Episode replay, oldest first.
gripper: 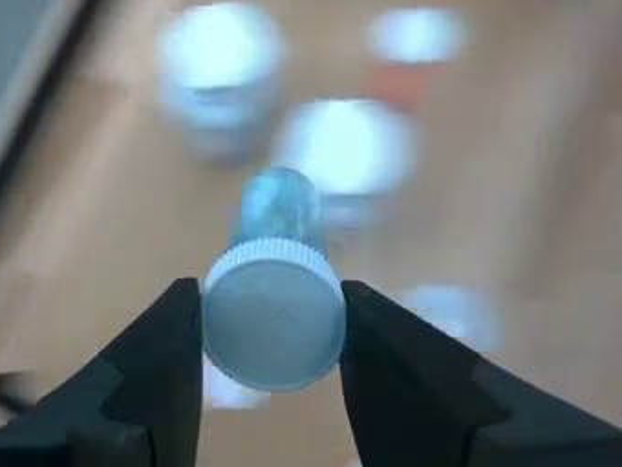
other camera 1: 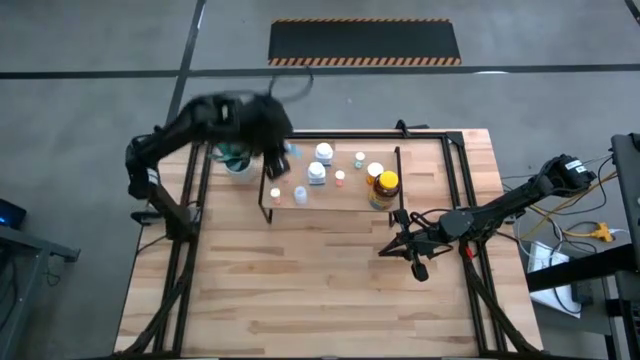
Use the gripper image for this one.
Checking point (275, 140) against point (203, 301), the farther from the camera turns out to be point (275, 140).
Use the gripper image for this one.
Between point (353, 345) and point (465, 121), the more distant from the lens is point (465, 121).
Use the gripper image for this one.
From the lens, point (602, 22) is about 44 cm away.
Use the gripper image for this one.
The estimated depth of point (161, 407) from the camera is 7 cm.
